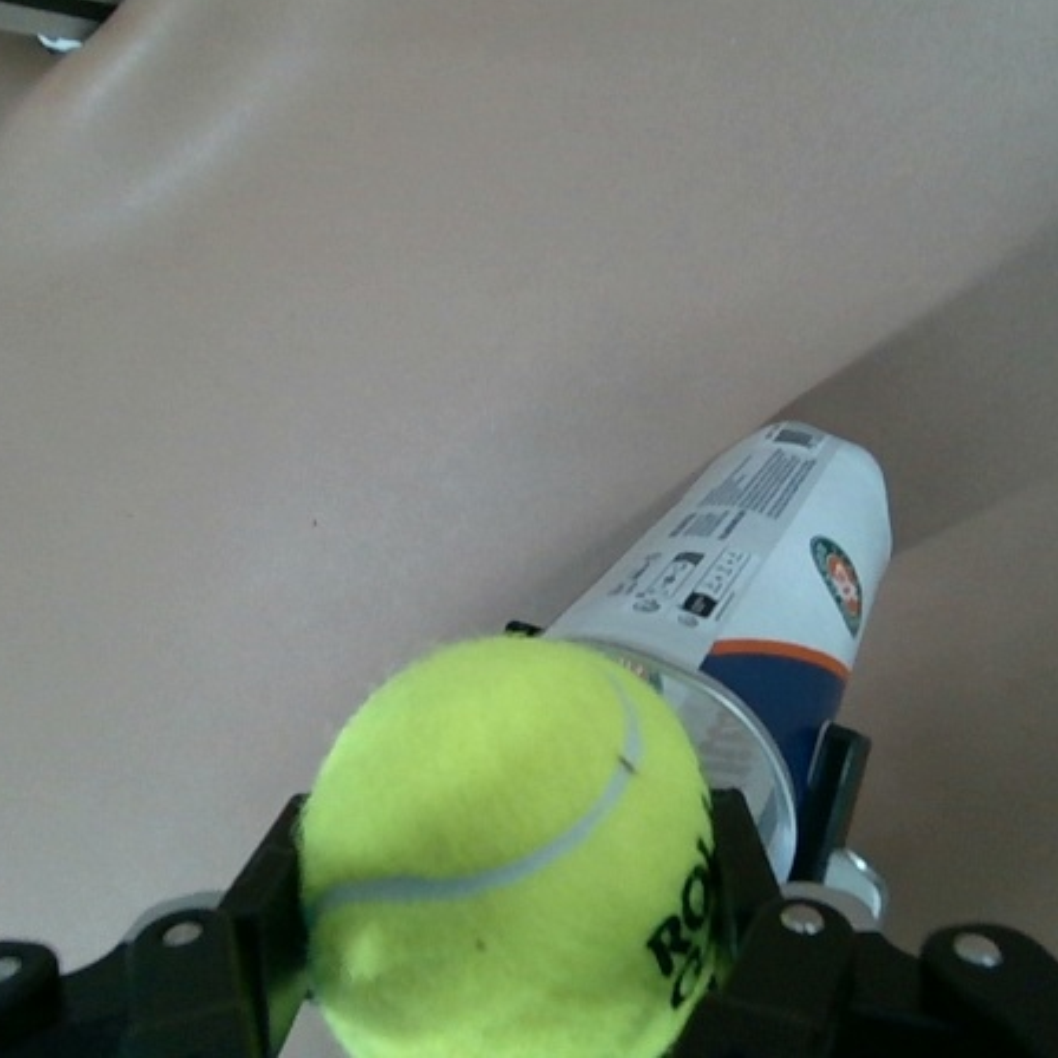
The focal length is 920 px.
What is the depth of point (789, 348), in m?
0.35
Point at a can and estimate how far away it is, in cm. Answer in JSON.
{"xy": [742, 598], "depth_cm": 21.7}
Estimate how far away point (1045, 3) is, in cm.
29.5
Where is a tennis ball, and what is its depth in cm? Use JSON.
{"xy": [506, 827], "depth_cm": 11.4}
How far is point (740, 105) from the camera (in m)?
0.33
